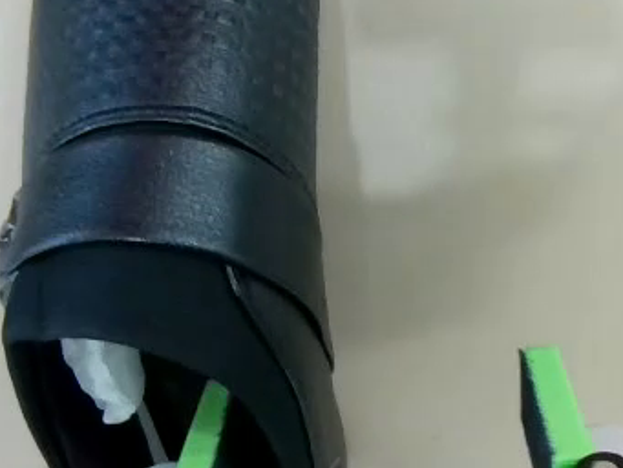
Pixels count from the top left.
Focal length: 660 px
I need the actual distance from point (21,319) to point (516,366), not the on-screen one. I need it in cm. 15.7
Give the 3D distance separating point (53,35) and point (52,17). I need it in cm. 0.7
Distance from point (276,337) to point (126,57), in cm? 6.8
